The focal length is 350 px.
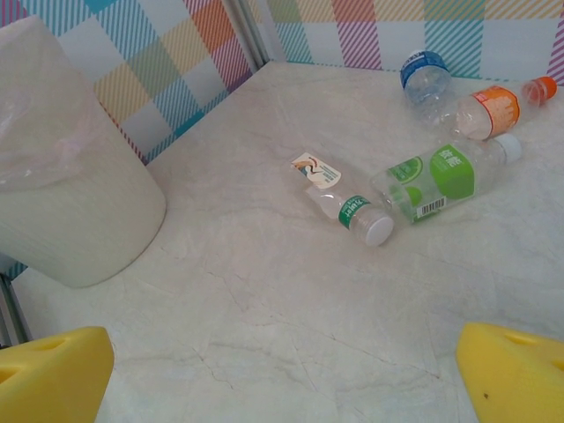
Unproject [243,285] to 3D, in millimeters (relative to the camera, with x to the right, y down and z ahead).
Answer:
(-42, 89, 425)

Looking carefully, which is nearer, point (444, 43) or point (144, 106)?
point (444, 43)

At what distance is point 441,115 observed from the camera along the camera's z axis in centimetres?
42.4

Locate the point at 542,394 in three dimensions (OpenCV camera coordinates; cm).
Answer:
(4.9, 3.4, 6.4)

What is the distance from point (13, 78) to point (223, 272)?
0.305 meters

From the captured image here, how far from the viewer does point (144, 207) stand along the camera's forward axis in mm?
522

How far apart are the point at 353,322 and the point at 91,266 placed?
1.222 feet

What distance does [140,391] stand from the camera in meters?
0.379

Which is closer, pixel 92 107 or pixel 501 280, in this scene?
pixel 501 280

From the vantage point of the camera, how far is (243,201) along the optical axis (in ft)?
1.728

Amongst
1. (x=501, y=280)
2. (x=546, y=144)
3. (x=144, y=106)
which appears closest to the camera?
(x=501, y=280)

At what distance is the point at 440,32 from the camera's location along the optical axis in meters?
0.533

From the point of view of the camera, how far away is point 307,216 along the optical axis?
1.516 ft

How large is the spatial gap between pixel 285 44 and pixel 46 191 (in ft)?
1.985

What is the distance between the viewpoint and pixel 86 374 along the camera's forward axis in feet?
0.272

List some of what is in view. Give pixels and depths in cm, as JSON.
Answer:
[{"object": "bin", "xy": [79, 203], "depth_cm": 42.7}]

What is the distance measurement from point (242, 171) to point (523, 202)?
15.24 inches

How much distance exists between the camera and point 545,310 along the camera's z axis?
29.6cm
